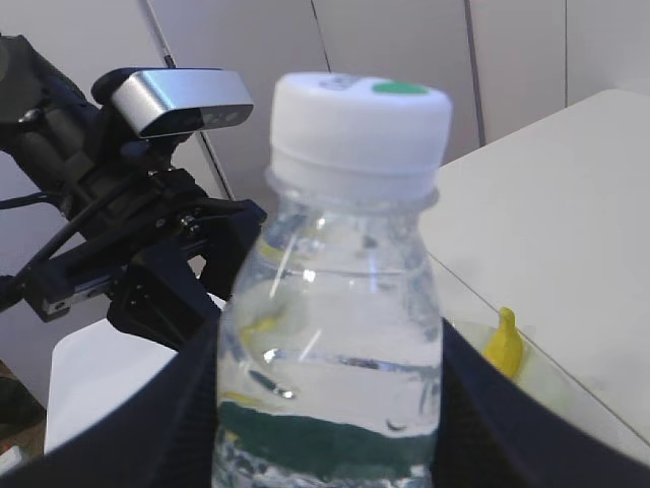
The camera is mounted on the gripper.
Q1. Identify the one closer to the camera: the spot at pixel x=585, y=184 or the spot at pixel x=597, y=435. Answer in a sentence.
A1. Weighing the spot at pixel x=585, y=184 against the spot at pixel x=597, y=435 for camera distance, the nearer is the spot at pixel x=597, y=435.

Q2. Distance, the spot at pixel x=536, y=233 to the spot at pixel x=585, y=184 in centimeters? Answer in a sentence.
A2. The actual distance between the spot at pixel x=536, y=233 and the spot at pixel x=585, y=184 is close to 15 cm.

Q3. Guess how far the spot at pixel x=536, y=233 is from the lens. Answer in centimeters. Answer in a sentence.
A3. The estimated depth of the spot at pixel x=536, y=233 from the camera is 77 cm.

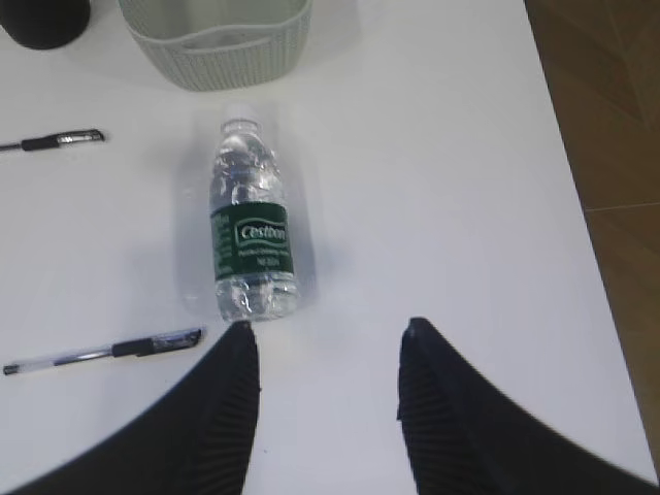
Q4. Identify the one closer to the camera: the spot at pixel x=132, y=178 or the spot at pixel x=566, y=109. Answer in a sentence.
A4. Weighing the spot at pixel x=132, y=178 against the spot at pixel x=566, y=109 for camera distance, the nearer is the spot at pixel x=132, y=178.

Q5. Distance, the spot at pixel x=132, y=178 to the spot at pixel x=589, y=99 in centimeters? Answer in a sentence.
A5. The actual distance between the spot at pixel x=132, y=178 and the spot at pixel x=589, y=99 is close to 119 cm.

Q6. Guess how far the spot at pixel x=209, y=108 is from the lens. Answer in centimeters. Answer in a sentence.
A6. The estimated depth of the spot at pixel x=209, y=108 from the camera is 46 cm.

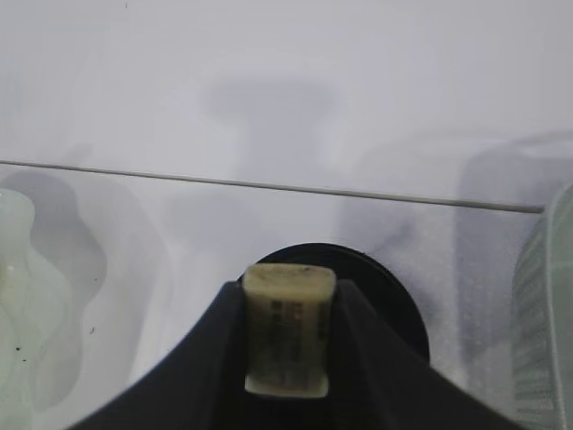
Q7. Identify the one closer to the camera: the eraser seen at x=288, y=328 or the spot at pixel x=90, y=336. Answer in a sentence.
A7. Weighing the eraser seen at x=288, y=328 against the spot at pixel x=90, y=336 for camera distance, the nearer is the eraser seen at x=288, y=328.

Q8. Distance, the spot at pixel x=159, y=58 to the eraser seen at x=288, y=328 in centimeters? Answer in a sentence.
A8. The actual distance between the spot at pixel x=159, y=58 and the eraser seen at x=288, y=328 is close to 32 cm.

Q9. Guess how far the spot at pixel x=489, y=221 is from the lens. Answer in centimeters. Answer in a sentence.
A9. The estimated depth of the spot at pixel x=489, y=221 from the camera is 28 cm.

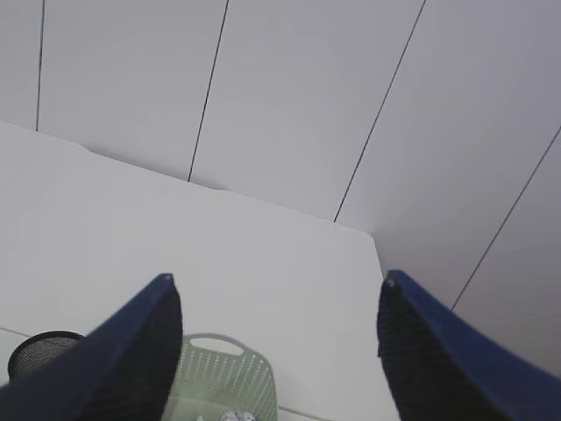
Q10. Identify the one closer to the camera: the pen holder seen at x=39, y=352 or the basket seen at x=223, y=373. Answer in a sentence.
A10. Weighing the pen holder seen at x=39, y=352 against the basket seen at x=223, y=373 for camera distance, the nearer is the pen holder.

Q11. Distance, the pen holder seen at x=39, y=352 to the basket seen at x=223, y=373 in centimeters? Answer in a sentence.
A11. The actual distance between the pen holder seen at x=39, y=352 and the basket seen at x=223, y=373 is close to 22 cm.

Q12. Guess how far the spot at pixel x=147, y=301 is from the lens. Answer in centimeters. Answer in a sentence.
A12. The estimated depth of the spot at pixel x=147, y=301 from the camera is 10 cm.

